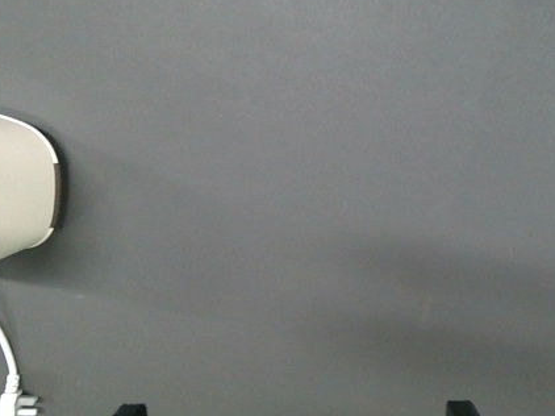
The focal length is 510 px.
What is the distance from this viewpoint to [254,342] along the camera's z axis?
0.57 metres

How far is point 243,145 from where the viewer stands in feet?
1.72

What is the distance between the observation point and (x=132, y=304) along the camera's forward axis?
586mm

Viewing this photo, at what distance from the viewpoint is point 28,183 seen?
20.00 inches

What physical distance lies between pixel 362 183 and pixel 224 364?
0.851 ft

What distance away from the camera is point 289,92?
0.51 metres

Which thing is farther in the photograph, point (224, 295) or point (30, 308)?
point (30, 308)

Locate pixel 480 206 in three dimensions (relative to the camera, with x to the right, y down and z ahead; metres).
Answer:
(0.203, -0.002, 0.492)

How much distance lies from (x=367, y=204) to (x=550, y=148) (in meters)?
0.18

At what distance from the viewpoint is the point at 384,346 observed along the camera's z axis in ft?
1.78

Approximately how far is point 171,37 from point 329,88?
0.527 ft

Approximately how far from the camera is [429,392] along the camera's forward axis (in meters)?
0.54

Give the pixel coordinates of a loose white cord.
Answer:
[4,341]

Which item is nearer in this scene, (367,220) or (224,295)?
(367,220)

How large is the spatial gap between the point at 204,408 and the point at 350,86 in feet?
1.31

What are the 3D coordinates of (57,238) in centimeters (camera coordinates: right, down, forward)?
(-24.0, 3.5, 58.5)

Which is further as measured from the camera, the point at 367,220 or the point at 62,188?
the point at 62,188

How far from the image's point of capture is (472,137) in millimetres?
481
